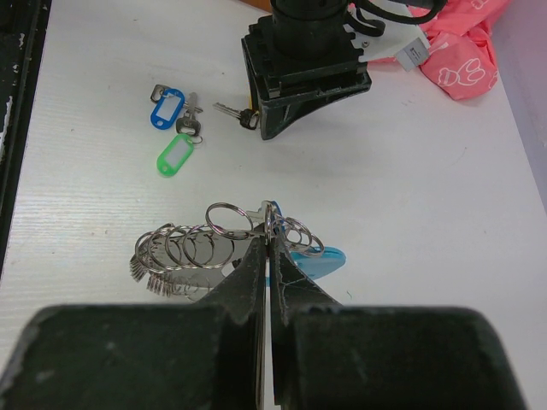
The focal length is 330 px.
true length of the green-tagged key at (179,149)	4.6 cm
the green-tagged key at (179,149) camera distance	32.4 cm
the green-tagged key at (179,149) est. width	2.1 cm
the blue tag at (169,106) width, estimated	2.3 cm
